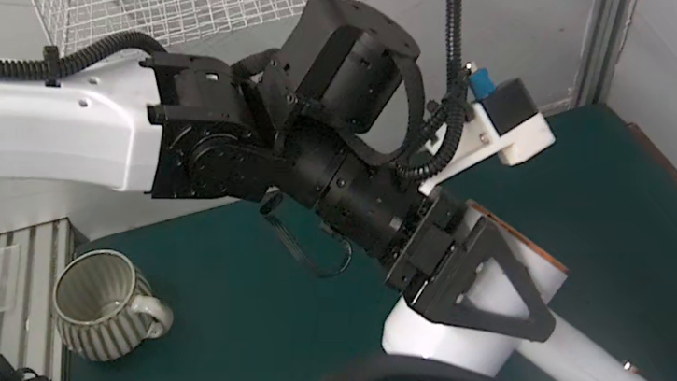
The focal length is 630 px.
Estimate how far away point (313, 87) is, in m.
0.371
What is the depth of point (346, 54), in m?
0.367
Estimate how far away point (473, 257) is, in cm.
35.8
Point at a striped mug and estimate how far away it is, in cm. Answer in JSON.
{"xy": [108, 303], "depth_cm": 68.5}
